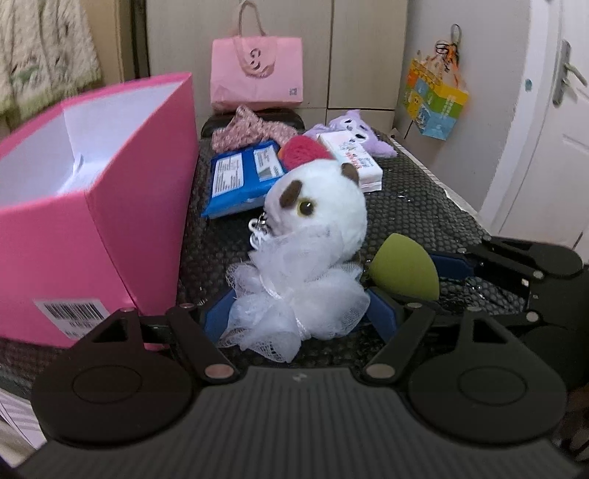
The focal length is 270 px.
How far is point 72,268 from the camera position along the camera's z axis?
84 mm

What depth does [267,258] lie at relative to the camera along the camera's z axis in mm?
134

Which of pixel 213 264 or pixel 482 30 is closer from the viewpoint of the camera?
pixel 213 264

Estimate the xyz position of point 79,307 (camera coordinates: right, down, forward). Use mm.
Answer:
(-107, 39, 98)

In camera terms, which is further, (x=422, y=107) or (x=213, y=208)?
(x=422, y=107)

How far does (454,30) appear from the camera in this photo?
2.151ft

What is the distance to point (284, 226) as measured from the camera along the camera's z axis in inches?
6.54

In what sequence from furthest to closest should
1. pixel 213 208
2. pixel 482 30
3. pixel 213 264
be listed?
pixel 482 30
pixel 213 208
pixel 213 264

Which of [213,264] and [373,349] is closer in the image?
[373,349]

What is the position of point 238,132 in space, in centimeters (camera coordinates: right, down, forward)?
(-7.2, -11.6, 31.5)

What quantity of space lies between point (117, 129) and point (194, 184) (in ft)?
0.497

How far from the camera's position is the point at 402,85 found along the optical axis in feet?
3.454

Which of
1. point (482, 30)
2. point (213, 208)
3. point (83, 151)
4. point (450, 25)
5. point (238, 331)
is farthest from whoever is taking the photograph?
point (450, 25)

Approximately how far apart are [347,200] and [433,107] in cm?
78.3

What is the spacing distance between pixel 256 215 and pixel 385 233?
116 mm

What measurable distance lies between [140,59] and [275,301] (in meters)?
1.136

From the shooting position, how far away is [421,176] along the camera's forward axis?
318mm

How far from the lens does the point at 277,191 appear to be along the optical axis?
175mm

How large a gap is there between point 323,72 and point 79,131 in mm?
946

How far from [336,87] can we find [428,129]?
1.447 ft

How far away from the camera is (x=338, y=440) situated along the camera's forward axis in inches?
1.55

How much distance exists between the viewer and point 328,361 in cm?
14.1

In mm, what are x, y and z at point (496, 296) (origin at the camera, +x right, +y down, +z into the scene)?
(163, 56, 178)
